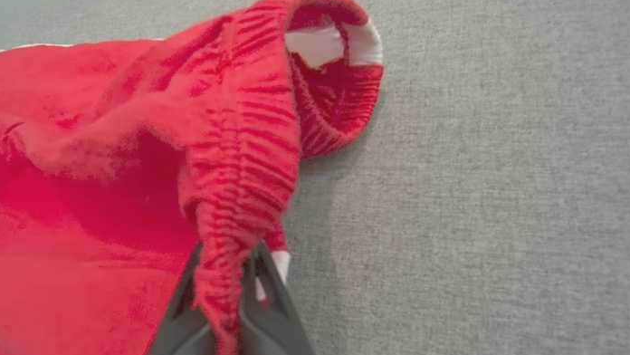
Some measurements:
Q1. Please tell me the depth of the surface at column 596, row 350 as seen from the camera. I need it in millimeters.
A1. 138 mm

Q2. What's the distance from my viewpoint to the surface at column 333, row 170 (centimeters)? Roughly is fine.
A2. 19 cm

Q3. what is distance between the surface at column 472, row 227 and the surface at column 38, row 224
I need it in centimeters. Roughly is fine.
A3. 16 cm

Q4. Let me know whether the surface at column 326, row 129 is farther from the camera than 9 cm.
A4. Yep

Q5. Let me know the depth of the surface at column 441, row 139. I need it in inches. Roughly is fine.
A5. 7 in

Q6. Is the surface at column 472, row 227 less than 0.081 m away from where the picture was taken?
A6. Nope

